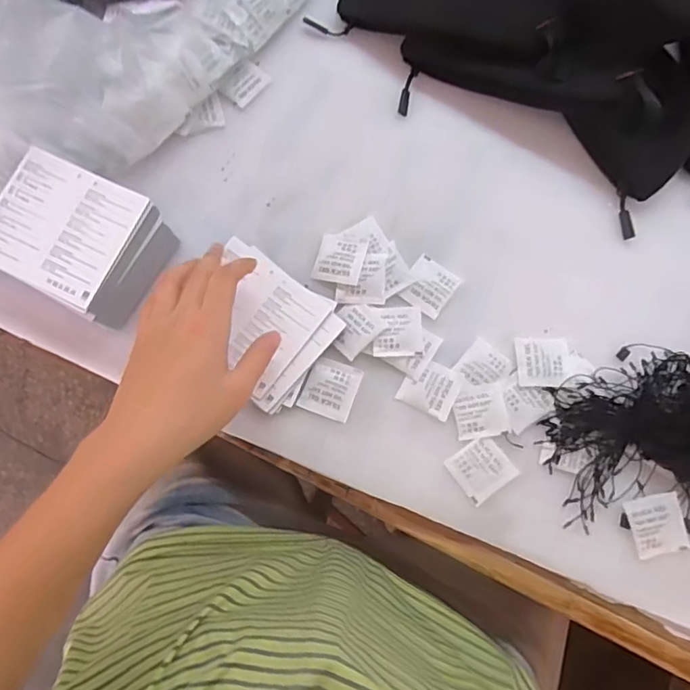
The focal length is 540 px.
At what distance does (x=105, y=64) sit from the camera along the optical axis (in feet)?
1.331

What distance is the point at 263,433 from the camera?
404mm

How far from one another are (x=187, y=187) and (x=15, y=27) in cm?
15.0

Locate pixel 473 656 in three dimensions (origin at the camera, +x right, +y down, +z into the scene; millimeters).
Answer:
(96, 231, 400)

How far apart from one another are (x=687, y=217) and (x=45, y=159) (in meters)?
0.505

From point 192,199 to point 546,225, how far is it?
0.966ft

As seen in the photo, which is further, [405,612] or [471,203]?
[471,203]

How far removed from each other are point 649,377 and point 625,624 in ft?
0.584

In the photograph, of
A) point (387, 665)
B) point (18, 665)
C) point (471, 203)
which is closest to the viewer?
point (18, 665)

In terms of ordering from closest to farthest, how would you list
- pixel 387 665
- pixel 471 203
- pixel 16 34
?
pixel 387 665, pixel 16 34, pixel 471 203

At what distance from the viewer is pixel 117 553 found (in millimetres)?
454

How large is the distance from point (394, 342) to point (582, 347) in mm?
150

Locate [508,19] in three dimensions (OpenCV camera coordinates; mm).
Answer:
(131, -261, 432)

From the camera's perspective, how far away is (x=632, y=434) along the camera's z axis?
397 millimetres

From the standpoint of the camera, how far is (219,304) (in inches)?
13.47

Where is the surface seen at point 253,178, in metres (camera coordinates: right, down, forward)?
(-0.077, -0.140, 0.454)

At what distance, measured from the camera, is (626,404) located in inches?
15.89

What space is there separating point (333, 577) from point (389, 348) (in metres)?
0.172

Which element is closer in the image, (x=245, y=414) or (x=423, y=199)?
(x=245, y=414)

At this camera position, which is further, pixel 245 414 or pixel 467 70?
pixel 467 70

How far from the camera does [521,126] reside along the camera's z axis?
0.461 metres

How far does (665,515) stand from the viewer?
1.284 feet

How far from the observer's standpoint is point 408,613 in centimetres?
40.3
